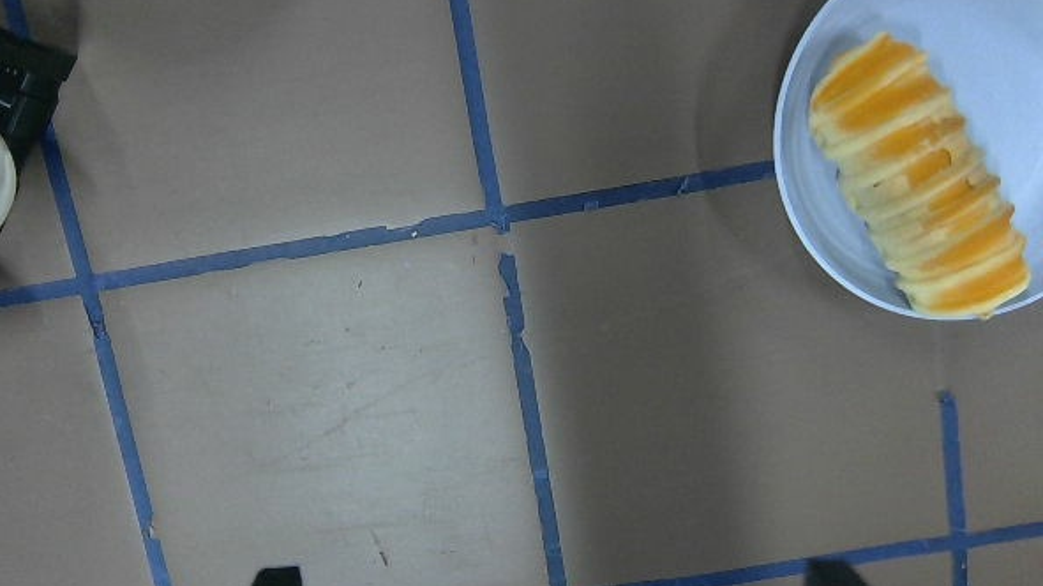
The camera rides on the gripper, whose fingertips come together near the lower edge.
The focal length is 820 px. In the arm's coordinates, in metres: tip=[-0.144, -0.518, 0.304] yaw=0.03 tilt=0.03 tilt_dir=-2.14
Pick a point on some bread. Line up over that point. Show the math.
Bread: pixel (915, 179)
Spot straight below the gripper: (516, 315)
Error right in the image ≈ 0.197 m
Error up in the image ≈ 0.073 m
Image right, in the arm's axes = (cos(yaw), sin(yaw)) = (cos(0.03), sin(0.03)) = (1.000, 0.030)
Image up, in the arm's axes = (-sin(yaw), cos(yaw)) = (-0.030, 1.000)
Move = error right * image right + error up * image up = 0.197 * (1.000, 0.030) + 0.073 * (-0.030, 1.000) = (0.195, 0.079) m
Target = tip + move = (-0.144, -0.518) + (0.195, 0.079) = (0.051, -0.439) m
Distance to move = sqrt(0.195^2 + 0.079^2) = 0.210 m
Lined up already (within 0.02 m)? 0.210 >= 0.02, so no
